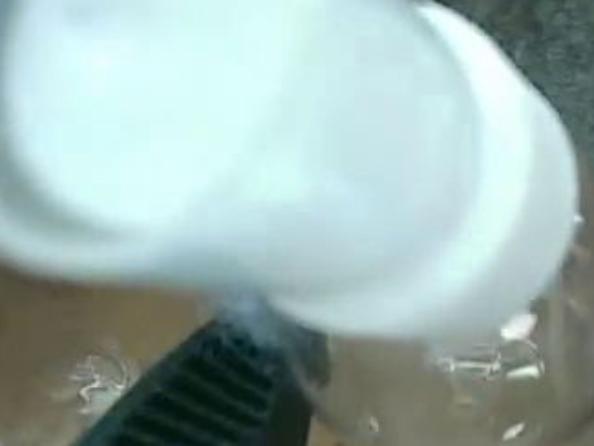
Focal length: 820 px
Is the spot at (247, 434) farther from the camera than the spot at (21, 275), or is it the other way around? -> the spot at (21, 275)
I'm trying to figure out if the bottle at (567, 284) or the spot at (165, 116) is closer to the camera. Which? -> the spot at (165, 116)
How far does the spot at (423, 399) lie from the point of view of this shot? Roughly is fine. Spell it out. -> ten centimetres
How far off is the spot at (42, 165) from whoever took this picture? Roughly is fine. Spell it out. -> six centimetres
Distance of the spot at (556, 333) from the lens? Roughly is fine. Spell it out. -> nine centimetres
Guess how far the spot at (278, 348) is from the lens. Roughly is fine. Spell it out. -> eleven centimetres
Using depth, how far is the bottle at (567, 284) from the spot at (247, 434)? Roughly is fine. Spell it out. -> four centimetres
